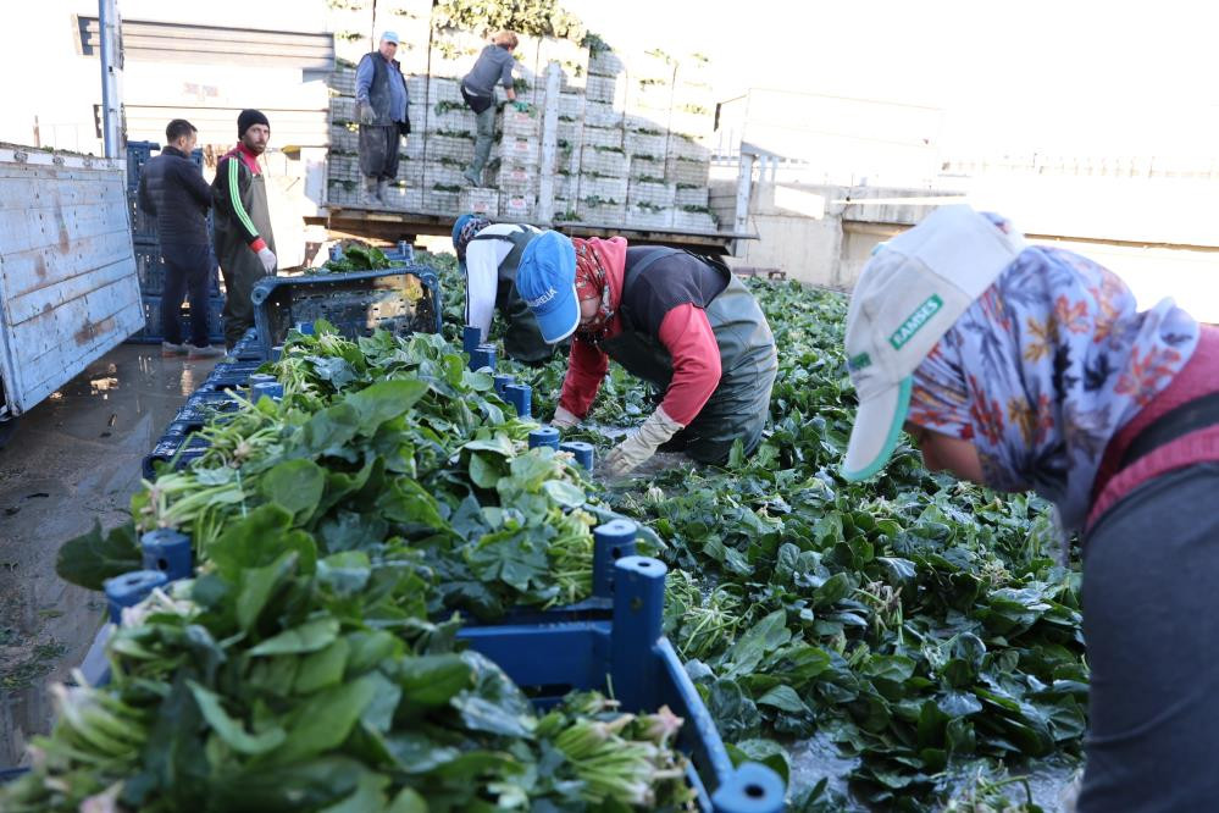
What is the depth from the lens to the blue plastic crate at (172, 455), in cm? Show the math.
Edges: (142, 465), (210, 442)
True size parallel to the image plane: about 15.7 cm
Size in the image = sqrt((210 - 142)^2 + (465 - 442)^2) = 72 px
Focal length: about 830 px
Depth = focal length * true size / size in the image = 830 * 15.7 / 72 = 181.0 cm
